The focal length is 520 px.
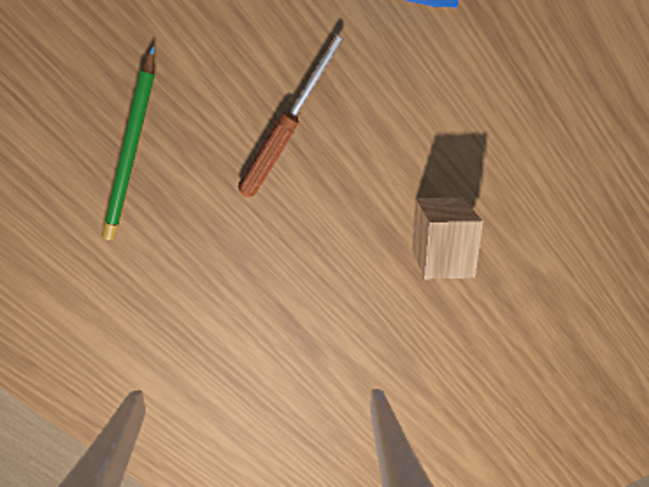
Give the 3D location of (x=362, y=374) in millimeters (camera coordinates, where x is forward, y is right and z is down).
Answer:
(459, 33, 117)

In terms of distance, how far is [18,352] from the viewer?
43.6 centimetres

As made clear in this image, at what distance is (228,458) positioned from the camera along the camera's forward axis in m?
0.497

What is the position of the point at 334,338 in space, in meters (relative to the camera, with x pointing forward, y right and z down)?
(0.442, 0.008, 0.083)

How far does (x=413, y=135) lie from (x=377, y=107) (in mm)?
33

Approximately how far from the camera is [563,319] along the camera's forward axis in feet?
1.455

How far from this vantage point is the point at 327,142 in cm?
37.1

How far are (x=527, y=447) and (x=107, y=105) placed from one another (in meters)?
0.480

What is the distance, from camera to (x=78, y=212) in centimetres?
38.5

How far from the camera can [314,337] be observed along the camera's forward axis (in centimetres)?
44.1

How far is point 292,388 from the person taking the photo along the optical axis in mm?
463

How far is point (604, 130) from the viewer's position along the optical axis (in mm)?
377
